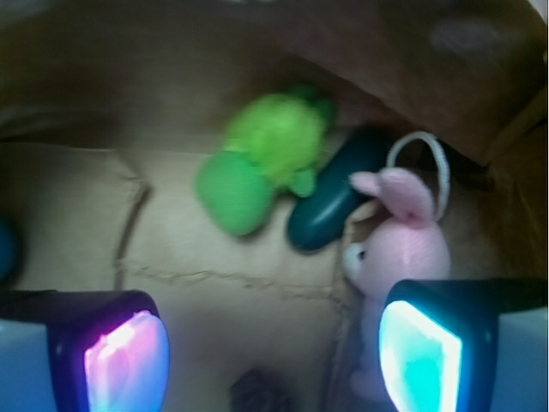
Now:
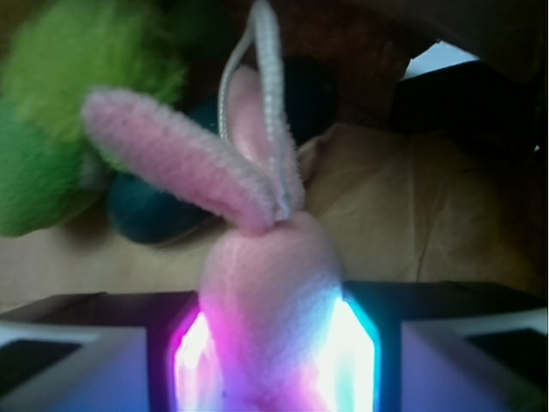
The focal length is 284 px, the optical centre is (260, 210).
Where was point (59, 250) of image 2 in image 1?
[234, 242]
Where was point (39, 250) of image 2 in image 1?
[221, 243]
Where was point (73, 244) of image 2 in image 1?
[243, 239]
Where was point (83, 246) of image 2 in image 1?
[249, 240]
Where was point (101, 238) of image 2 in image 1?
[260, 235]
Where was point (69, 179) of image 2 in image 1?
[270, 204]
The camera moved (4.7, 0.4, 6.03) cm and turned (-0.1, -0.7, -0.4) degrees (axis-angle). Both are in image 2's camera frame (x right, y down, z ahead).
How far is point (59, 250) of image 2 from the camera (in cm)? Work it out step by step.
Same point in image 1: (234, 242)
Lens distortion: too large to triangulate
Depth ≈ 7.8 cm
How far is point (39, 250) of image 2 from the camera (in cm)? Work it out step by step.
Same point in image 1: (221, 243)
Lens distortion: too large to triangulate
Depth ≈ 7.8 cm
